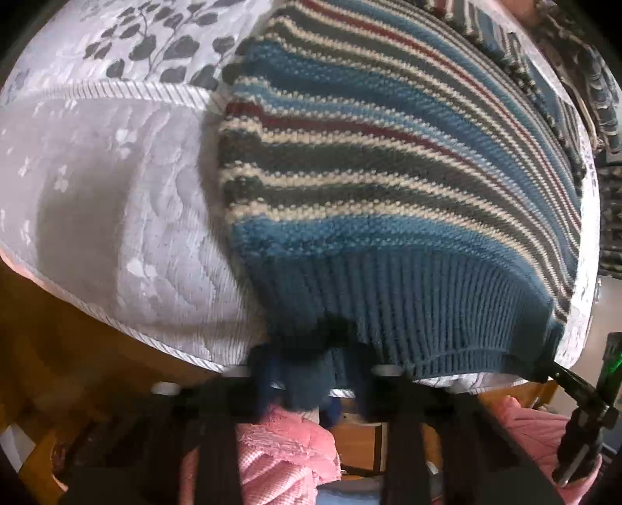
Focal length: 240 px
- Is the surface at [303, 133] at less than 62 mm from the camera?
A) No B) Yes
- A
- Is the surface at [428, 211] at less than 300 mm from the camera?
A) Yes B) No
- A
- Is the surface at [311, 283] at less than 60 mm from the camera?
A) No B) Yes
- A
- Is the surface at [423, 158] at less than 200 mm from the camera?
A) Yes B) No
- A
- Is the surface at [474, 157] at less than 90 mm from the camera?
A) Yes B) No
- B
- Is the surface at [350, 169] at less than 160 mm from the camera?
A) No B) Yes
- B
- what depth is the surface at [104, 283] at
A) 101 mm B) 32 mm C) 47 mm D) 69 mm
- A
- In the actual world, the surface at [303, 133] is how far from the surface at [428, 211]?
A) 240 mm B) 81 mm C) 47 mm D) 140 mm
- B
